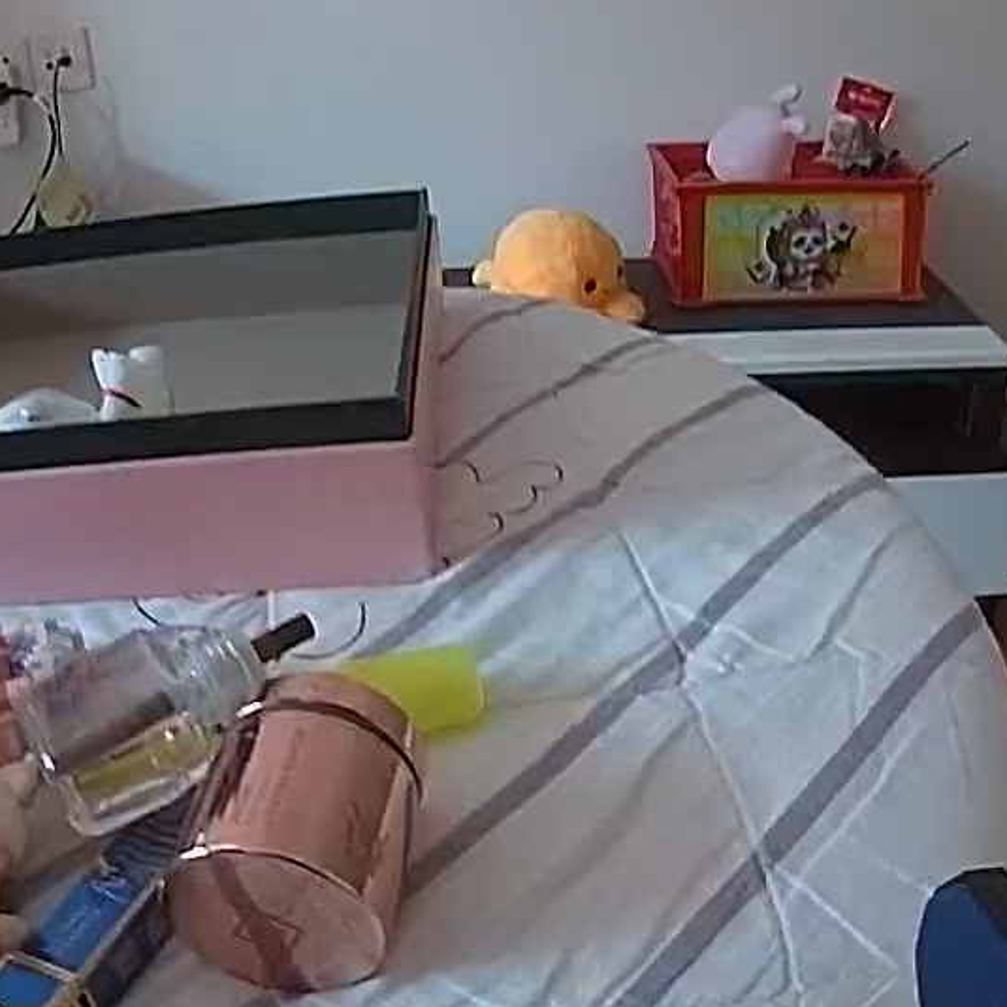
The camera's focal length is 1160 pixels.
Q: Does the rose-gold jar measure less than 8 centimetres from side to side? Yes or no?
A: yes
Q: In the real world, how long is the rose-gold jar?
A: approx. 6.6 centimetres
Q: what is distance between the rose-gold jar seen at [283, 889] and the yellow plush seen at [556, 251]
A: approx. 114.3 centimetres
